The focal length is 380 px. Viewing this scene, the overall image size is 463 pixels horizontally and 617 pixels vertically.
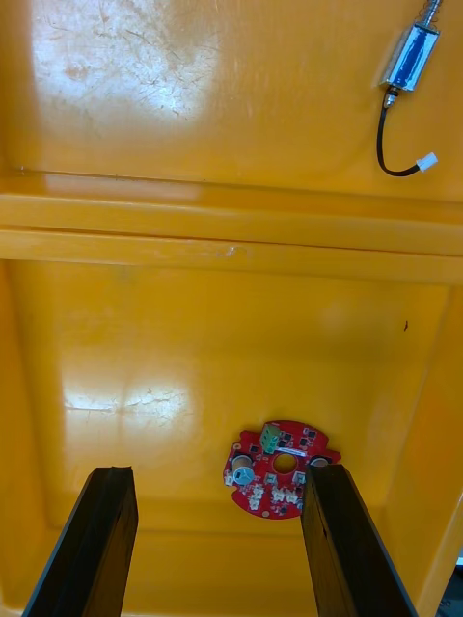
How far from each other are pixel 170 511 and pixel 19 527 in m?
0.12

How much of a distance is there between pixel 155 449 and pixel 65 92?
26.1 cm

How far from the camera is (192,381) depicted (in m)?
0.28

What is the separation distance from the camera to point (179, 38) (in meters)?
0.20

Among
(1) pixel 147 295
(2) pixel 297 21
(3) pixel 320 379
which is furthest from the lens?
(3) pixel 320 379

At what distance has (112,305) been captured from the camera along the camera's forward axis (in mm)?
260

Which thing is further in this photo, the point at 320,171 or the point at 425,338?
the point at 425,338

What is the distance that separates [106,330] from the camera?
0.876 ft

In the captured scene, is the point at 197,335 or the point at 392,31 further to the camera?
the point at 197,335

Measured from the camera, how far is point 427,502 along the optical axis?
274 millimetres

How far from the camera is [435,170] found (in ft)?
0.75

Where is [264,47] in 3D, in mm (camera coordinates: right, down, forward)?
(23, -138, 206)

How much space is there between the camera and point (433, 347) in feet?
0.89

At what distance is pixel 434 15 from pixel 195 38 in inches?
4.88

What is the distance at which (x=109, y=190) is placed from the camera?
201 mm

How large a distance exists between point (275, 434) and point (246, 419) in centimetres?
2.5

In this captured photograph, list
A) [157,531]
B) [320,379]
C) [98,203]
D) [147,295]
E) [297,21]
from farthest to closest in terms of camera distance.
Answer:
[157,531], [320,379], [147,295], [297,21], [98,203]

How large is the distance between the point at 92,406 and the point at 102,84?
8.73 inches

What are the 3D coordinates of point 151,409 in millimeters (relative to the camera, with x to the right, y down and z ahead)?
(-54, 85, 292)

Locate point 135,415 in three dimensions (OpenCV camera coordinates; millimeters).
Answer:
(-67, 91, 295)

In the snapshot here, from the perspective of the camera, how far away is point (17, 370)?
0.890ft

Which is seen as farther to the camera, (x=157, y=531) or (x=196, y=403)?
(x=157, y=531)

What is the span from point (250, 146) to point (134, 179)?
0.239 ft
